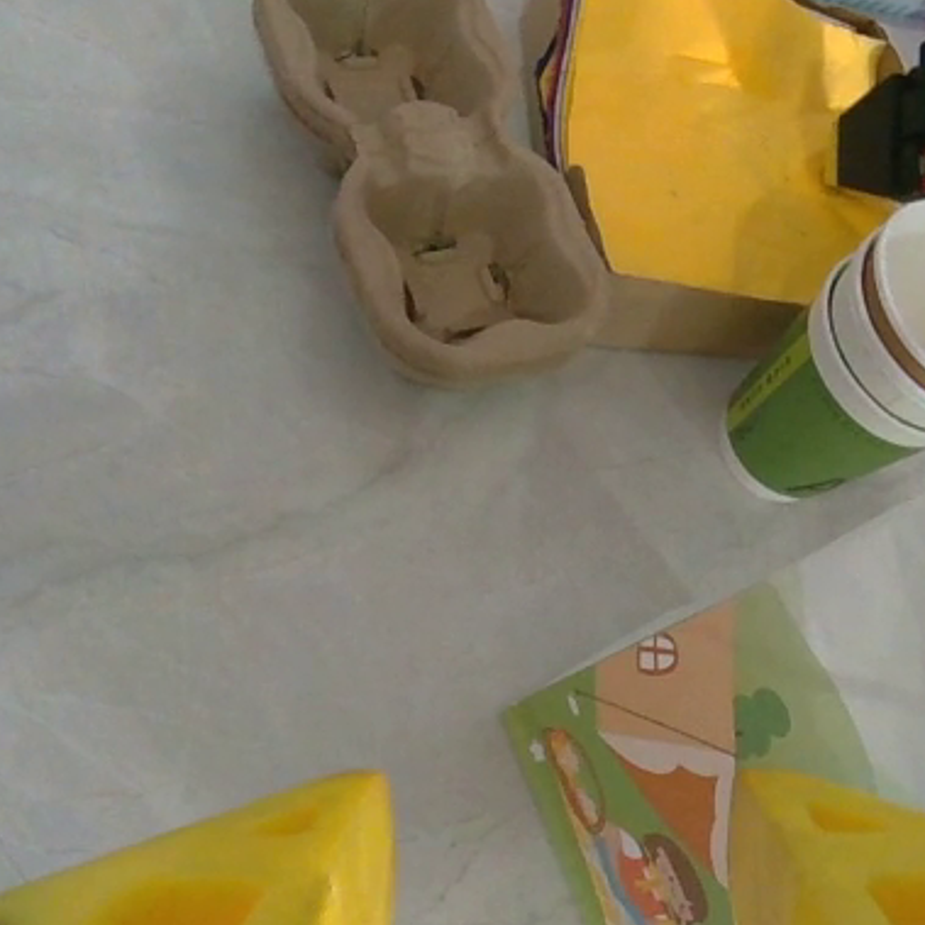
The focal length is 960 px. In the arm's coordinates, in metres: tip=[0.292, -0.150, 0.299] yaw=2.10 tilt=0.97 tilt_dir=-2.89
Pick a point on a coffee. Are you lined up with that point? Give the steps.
Coffee: at (896, 359)
Spot straight below the gripper: (249, 902)
Offset right in the image ~ 0.189 m
Offset up in the image ~ 0.177 m
Image right, in the arm's axes = (cos(yaw), sin(yaw)) = (cos(2.10), sin(2.10)) = (-0.505, 0.863)
Image up, in the arm's axes = (-sin(yaw), cos(yaw)) = (-0.863, -0.505)
Move = offset right * image right + offset up * image up = 0.189 * (-0.505, 0.863) + 0.177 * (-0.863, -0.505) = (-0.248, 0.074) m
New position = tip + move = (0.292, -0.150) + (-0.248, 0.074) = (0.044, -0.076) m
Distance to move = sqrt((-0.248)**2 + 0.074**2) = 0.259 m
Lined up (within 0.02 m)? 0.259 >= 0.02, so no
